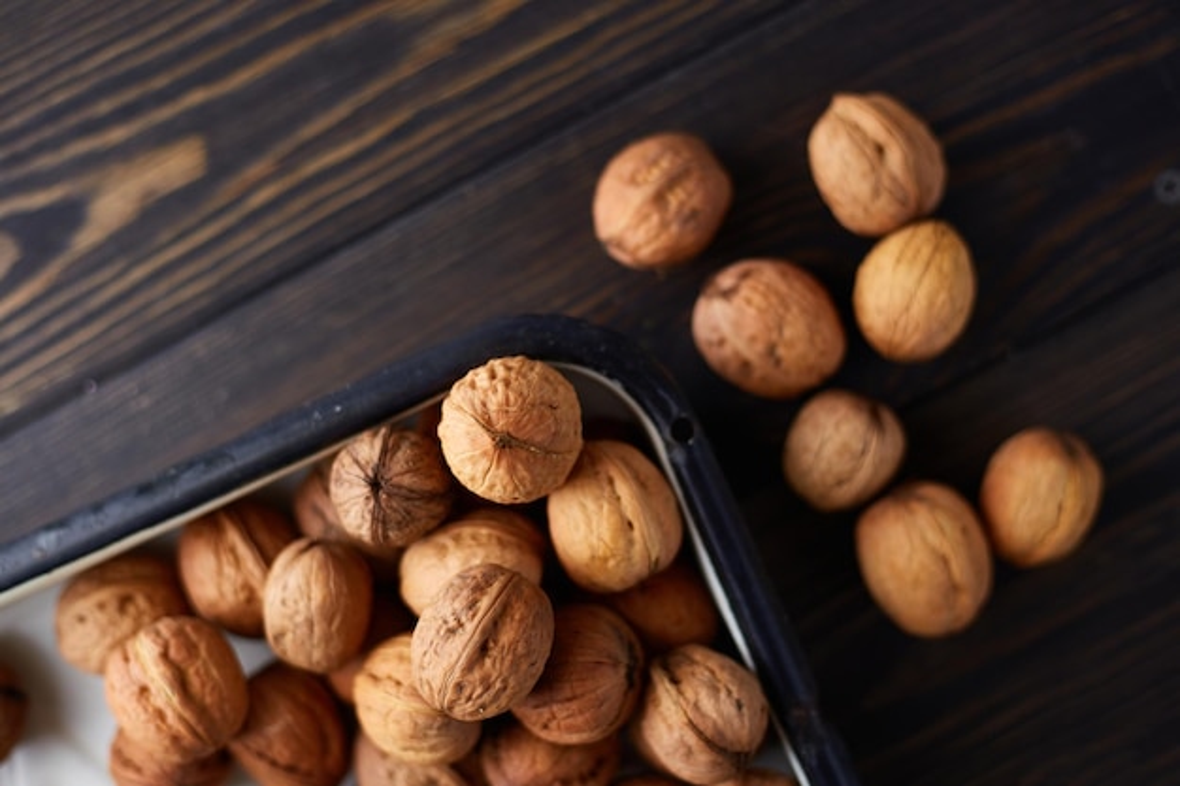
What gripper opening do I need for the walnut shell @ (481, 643) (inches)? Tell me briefly.
Answer:
Close to 1.4 inches.
the walnut @ (924, 558) how wide
Report lengths in inches. Tell me briefly.
Answer:
Maybe 1.4 inches.
Find the distance between the walnut @ (924, 558) and the walnut shell @ (481, 643). Report lengths in inches. Tell me briefly.
Answer:
Somewhere around 5.7 inches.
In this picture, how far from the camera is the walnut @ (924, 558) (inches)? Tell me briefly.
Answer:
The walnut @ (924, 558) sits about 21.2 inches away.
